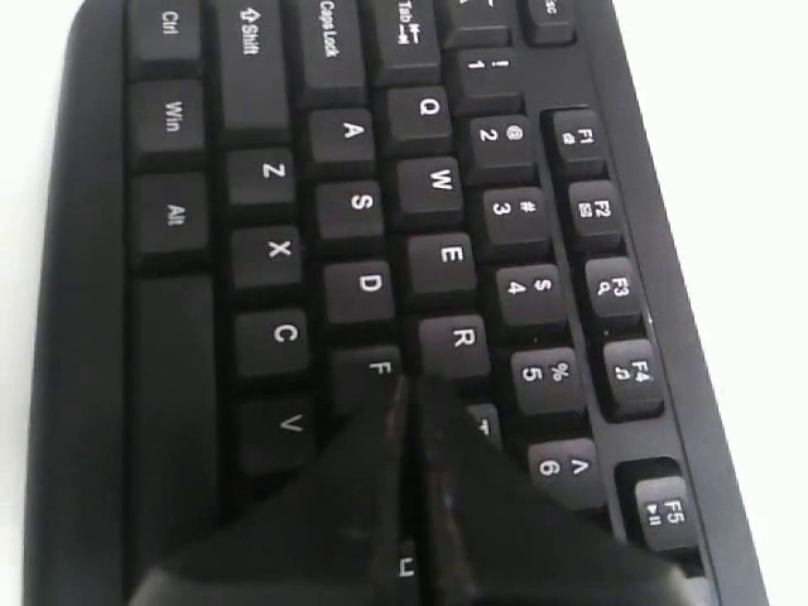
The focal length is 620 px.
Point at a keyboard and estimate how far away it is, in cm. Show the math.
Location: (321, 201)
Edge pixels: (41, 303), (687, 303)
Span in pixels = 687 - 41 = 646 px
Real span ~ 14.3 cm
Distance from the camera = focal length * real span / span in pixels = 620 * 14.3 / 646 = 13.7 cm
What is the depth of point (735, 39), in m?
0.188
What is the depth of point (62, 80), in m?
0.151
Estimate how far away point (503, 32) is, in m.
0.160
